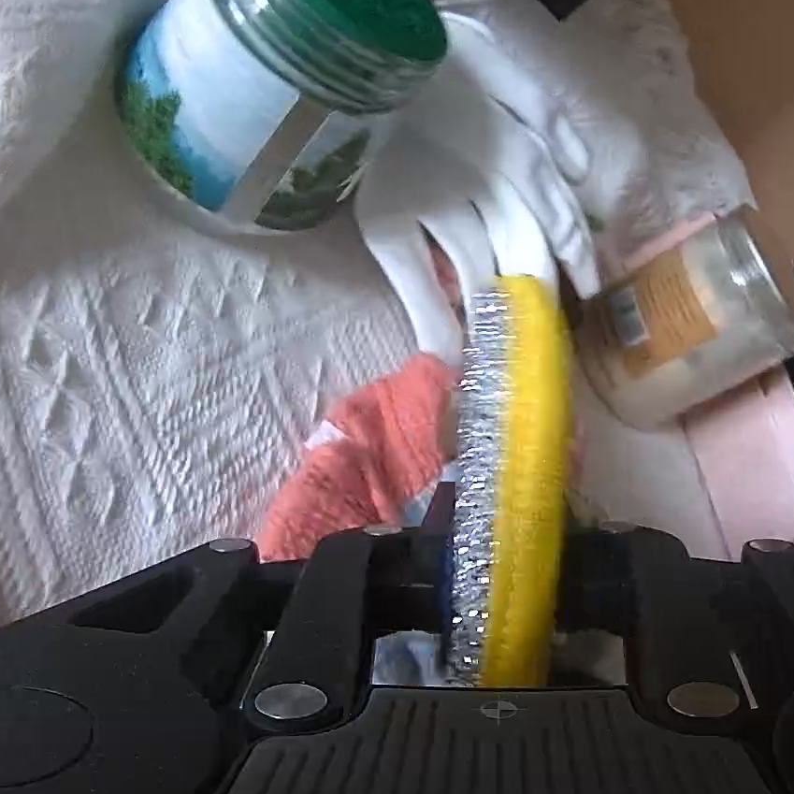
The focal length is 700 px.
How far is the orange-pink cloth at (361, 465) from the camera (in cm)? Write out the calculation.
Actual size ≈ 2.9 cm
Endpoints: (314, 435), (412, 498)
Size in pixels = √((412 − 314)² + (498 − 435)²) = 117 px
Distance = focal length × actual size ÷ size in pixels = 700 × 2.9 ÷ 117 = 17.4 cm
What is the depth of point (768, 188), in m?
0.50
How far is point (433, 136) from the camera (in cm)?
21.0
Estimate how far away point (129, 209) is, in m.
0.17
